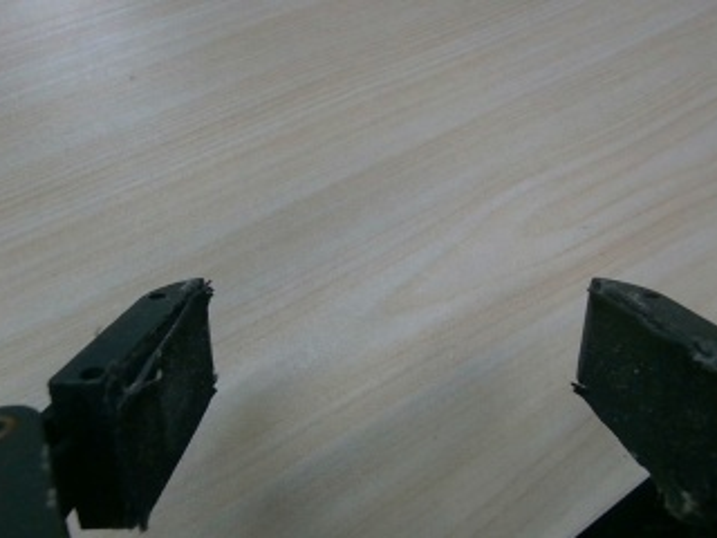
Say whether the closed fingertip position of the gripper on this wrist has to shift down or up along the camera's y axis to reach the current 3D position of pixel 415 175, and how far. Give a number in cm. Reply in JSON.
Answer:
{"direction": "up", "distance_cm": 3.7}

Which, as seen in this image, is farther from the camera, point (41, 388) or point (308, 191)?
point (308, 191)

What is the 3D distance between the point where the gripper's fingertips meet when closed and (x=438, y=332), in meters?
0.021

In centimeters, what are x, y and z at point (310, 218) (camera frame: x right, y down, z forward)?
(-1.5, -1.5, 14.6)

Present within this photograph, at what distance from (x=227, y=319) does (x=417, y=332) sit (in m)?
0.051

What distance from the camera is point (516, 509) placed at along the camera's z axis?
112 millimetres

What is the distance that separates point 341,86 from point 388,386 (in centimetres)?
11.0

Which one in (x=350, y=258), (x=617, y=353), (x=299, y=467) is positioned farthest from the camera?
(x=350, y=258)

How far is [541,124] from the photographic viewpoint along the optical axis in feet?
0.545

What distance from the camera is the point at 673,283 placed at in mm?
137

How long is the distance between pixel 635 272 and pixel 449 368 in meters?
0.063

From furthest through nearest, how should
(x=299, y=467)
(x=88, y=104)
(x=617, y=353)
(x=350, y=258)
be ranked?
(x=88, y=104) → (x=350, y=258) → (x=299, y=467) → (x=617, y=353)

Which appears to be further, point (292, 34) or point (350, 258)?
point (292, 34)

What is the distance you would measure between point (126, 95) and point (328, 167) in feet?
0.261

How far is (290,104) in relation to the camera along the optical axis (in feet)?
0.559

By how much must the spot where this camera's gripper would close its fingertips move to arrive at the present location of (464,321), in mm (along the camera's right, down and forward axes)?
(19, 7, 17)

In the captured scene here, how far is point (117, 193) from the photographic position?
0.150 meters

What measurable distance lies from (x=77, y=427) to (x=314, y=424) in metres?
0.063

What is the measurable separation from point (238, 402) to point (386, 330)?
0.042 meters

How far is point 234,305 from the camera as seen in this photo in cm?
13.2

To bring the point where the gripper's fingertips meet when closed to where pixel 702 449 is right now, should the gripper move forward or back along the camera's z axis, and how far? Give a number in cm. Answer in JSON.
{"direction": "back", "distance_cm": 5.0}

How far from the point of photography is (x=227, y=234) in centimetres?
14.3

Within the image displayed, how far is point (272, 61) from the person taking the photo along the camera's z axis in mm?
181

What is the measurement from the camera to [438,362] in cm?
12.5

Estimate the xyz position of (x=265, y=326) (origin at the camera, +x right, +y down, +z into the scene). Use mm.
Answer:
(-25, 15, 129)

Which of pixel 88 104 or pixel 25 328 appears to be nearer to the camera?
pixel 25 328

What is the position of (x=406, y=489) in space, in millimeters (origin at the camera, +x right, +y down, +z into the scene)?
(11, 51, 112)
